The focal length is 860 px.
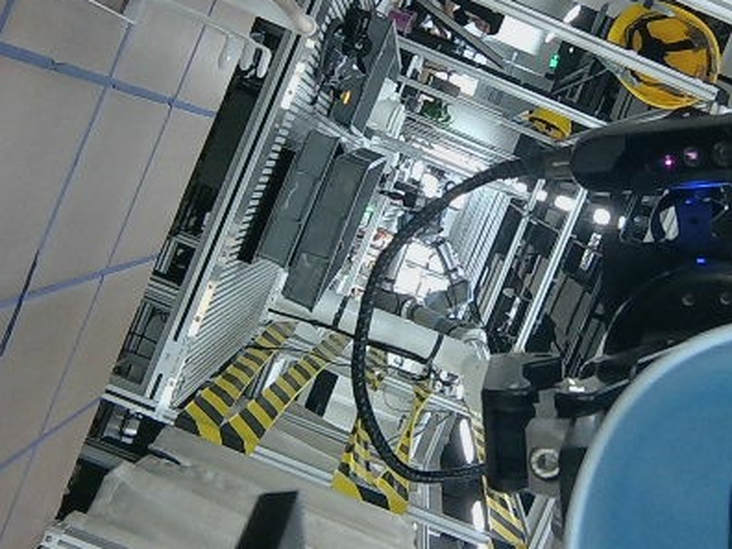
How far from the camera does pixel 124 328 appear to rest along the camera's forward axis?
139.6 centimetres

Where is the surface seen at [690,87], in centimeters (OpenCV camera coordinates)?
(72.6, -41.7, 184.2)

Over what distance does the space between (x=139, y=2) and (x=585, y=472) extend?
0.82m

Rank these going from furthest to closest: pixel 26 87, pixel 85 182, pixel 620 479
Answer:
1. pixel 85 182
2. pixel 26 87
3. pixel 620 479

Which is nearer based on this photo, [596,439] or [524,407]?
[596,439]

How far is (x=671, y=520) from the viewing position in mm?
202

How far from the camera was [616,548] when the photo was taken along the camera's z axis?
185 millimetres

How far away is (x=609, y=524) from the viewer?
18.5cm

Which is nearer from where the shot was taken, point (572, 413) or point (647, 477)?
point (647, 477)

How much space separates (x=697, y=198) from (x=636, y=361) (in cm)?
8.0

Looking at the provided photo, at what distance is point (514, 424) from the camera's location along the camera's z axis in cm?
23.4

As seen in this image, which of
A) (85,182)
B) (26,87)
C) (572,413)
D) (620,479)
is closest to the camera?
(620,479)

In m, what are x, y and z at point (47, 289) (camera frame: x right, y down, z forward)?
(-0.350, 0.015, 0.990)

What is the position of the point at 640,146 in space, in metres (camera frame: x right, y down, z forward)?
(0.096, -0.044, 0.291)

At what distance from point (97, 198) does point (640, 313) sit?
84.6cm

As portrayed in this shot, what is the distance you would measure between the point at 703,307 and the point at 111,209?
92.0 cm

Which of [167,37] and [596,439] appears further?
[167,37]

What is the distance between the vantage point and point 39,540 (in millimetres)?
1460

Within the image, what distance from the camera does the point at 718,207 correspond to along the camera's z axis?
291 millimetres

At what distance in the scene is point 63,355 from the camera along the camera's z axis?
1154mm

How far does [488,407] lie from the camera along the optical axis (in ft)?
0.80

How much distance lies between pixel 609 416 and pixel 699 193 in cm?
12.0

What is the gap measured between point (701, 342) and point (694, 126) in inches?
4.10
